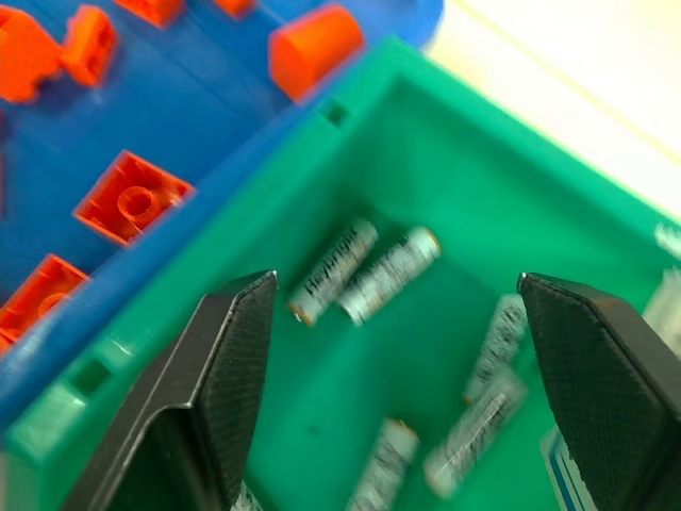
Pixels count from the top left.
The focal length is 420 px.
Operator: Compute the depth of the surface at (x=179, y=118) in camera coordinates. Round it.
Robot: Along the camera's viewing axis, the surface at (x=179, y=118) is 19 cm out.
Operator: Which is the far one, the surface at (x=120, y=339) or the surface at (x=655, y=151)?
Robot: Of the pair the surface at (x=120, y=339) and the surface at (x=655, y=151), the one farther out is the surface at (x=655, y=151).
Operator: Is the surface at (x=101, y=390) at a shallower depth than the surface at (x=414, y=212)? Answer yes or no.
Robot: yes
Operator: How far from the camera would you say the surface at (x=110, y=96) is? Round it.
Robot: The surface at (x=110, y=96) lies at roughly 19 cm from the camera.
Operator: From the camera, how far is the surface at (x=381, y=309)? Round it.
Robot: From the lens, the surface at (x=381, y=309) is about 18 cm away.
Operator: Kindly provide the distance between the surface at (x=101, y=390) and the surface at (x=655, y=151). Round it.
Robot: As the crow flies, the surface at (x=101, y=390) to the surface at (x=655, y=151) is 29 cm.
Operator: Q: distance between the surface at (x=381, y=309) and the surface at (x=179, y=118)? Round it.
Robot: The Euclidean distance from the surface at (x=381, y=309) to the surface at (x=179, y=118) measures 13 cm.
